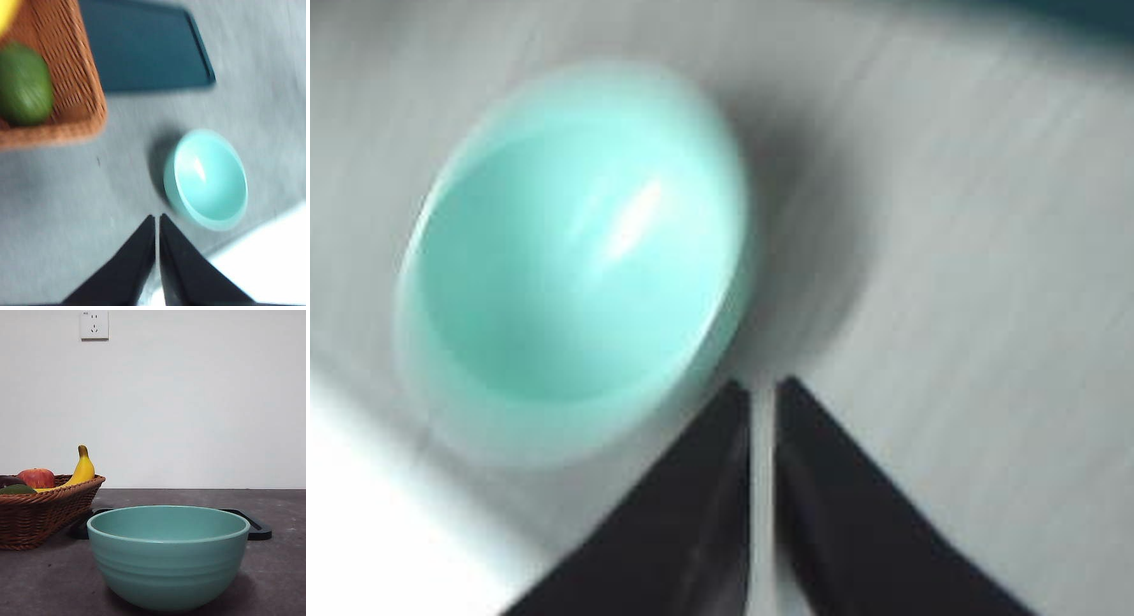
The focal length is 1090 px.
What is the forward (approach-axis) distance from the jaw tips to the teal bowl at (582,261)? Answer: about 25.6 cm
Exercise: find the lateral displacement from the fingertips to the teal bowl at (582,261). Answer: left: 6.5 cm
